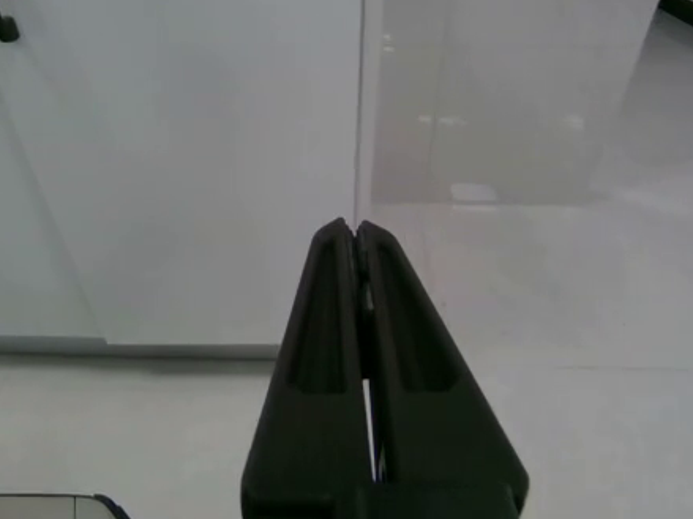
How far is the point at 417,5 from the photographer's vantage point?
1.009m

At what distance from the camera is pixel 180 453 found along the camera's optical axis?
750mm

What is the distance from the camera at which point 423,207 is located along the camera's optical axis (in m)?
1.189

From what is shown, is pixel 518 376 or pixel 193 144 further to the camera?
pixel 518 376

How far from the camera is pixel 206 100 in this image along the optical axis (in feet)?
1.740

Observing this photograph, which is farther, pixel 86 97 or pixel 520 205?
pixel 520 205

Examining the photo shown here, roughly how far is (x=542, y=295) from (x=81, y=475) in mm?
840

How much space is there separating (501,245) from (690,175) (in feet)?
1.897

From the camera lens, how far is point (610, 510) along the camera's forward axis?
71.3 cm

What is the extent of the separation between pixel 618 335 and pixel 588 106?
1.691 ft

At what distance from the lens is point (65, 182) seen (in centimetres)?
59.8

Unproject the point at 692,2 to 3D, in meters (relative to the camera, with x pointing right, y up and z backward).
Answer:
(1.382, 1.034, -2.099)

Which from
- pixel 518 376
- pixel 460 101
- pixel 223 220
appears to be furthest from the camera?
pixel 460 101

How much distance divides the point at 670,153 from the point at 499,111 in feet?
1.770

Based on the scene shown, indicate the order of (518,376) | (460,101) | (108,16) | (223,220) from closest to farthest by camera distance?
(108,16)
(223,220)
(518,376)
(460,101)

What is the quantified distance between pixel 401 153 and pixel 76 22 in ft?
2.753

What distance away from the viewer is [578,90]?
1.121m

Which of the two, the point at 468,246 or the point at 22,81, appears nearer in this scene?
the point at 22,81

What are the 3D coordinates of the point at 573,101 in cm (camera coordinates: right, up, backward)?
(49.4, 34.5, -113.7)

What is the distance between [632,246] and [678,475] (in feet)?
1.635

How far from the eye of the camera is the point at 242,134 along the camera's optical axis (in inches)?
21.88

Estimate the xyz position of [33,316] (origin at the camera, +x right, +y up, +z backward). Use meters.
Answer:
(-0.487, -0.089, -0.768)

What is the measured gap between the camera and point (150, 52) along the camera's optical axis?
1.633 feet
